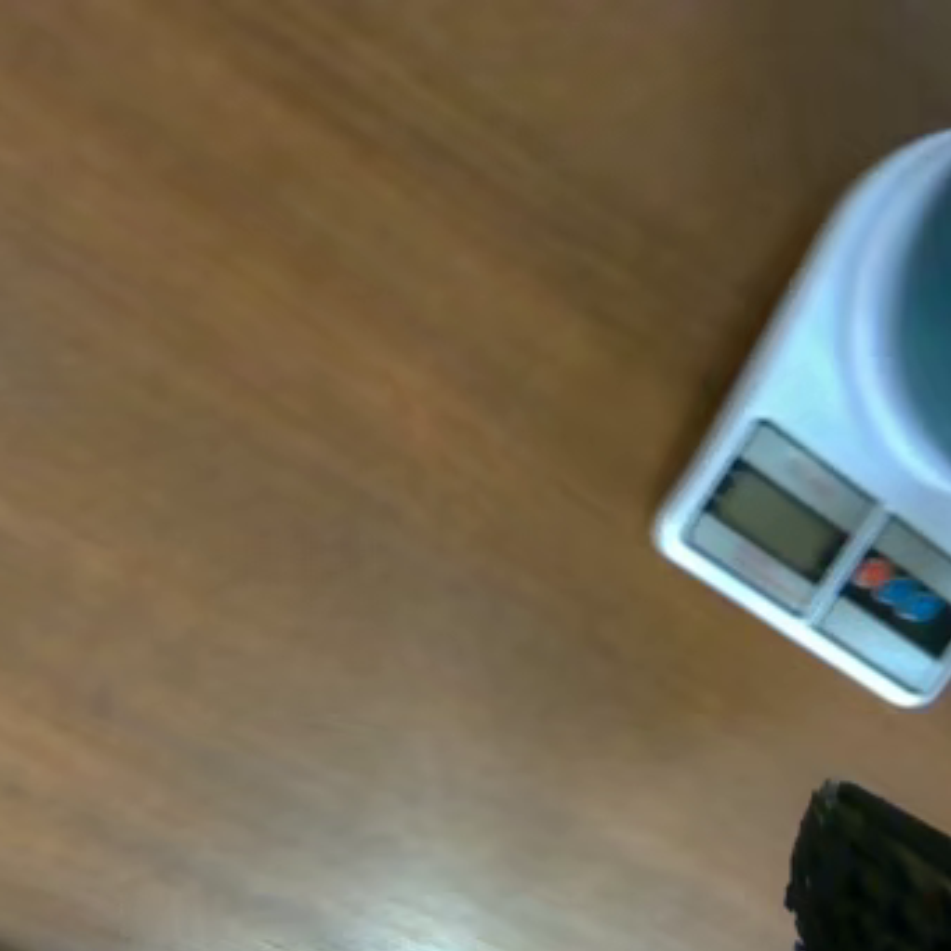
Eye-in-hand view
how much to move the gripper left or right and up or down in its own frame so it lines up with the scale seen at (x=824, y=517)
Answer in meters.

right by 0.171 meters; down by 0.089 meters

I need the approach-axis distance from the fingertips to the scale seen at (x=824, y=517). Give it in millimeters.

roughly 246 millimeters

